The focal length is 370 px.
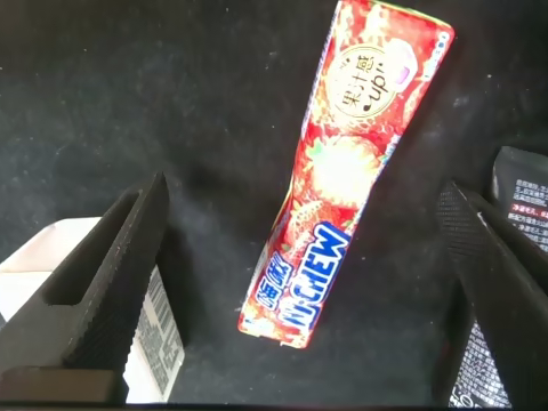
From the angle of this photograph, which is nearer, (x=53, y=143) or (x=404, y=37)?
(x=404, y=37)

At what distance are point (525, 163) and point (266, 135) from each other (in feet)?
0.28

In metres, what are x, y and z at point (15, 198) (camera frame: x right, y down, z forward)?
(-0.102, -0.003, 0.145)

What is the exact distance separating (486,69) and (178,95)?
0.305 feet

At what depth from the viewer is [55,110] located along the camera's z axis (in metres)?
0.12

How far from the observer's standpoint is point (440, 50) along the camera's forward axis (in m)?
0.09

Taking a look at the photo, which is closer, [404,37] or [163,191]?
[404,37]

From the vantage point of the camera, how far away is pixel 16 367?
0.208ft

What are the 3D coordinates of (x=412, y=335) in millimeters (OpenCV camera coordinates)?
(60, 56, 160)

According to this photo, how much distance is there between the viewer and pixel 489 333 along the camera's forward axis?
0.10 m

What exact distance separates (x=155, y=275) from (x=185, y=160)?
55 millimetres

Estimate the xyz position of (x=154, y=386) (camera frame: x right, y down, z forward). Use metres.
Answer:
(-0.048, 0.073, 0.147)

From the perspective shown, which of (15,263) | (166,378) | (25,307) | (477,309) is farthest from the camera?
(166,378)

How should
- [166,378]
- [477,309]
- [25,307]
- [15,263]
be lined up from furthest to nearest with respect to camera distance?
[166,378], [15,263], [477,309], [25,307]

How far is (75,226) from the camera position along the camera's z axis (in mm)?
143

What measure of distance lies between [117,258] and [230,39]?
0.07m

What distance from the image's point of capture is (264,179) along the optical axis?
0.13m

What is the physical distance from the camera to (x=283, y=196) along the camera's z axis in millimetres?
134

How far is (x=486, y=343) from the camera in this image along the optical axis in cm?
9.7

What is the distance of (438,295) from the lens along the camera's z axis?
148 mm

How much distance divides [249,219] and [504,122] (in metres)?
0.09

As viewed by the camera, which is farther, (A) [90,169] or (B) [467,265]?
(A) [90,169]

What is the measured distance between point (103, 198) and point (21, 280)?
0.04 m
